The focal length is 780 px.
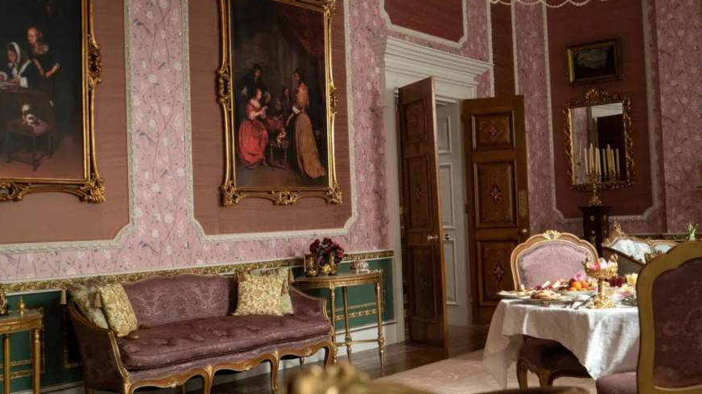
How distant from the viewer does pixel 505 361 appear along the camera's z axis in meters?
3.84

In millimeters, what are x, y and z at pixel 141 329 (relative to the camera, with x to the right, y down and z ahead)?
(-1307, 829, 4933)

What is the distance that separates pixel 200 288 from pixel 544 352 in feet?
8.99

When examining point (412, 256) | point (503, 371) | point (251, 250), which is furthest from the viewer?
point (412, 256)

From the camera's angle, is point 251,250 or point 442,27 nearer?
point 251,250

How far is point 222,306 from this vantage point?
5670 millimetres

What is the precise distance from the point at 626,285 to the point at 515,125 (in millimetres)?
4505

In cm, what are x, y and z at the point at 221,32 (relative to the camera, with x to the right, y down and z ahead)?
(-98, -125, 597)

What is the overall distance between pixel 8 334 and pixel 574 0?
7.49 meters

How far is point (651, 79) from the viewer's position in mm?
8808

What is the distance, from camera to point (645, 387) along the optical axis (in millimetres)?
2597

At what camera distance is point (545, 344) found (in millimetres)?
3703

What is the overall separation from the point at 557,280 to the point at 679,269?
1372 mm

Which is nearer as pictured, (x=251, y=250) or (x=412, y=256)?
(x=251, y=250)

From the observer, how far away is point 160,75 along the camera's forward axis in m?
5.57

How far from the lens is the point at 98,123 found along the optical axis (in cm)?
520

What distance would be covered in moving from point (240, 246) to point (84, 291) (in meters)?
1.55

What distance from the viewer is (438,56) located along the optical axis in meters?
7.86

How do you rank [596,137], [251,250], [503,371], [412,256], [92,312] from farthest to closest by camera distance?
[596,137] > [412,256] > [251,250] > [92,312] > [503,371]

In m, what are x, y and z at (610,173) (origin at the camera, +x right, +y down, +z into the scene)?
(3.02, -0.28, 9.04)

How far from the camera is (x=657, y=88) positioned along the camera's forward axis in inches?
345

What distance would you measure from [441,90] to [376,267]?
202cm

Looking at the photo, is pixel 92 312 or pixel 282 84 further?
pixel 282 84
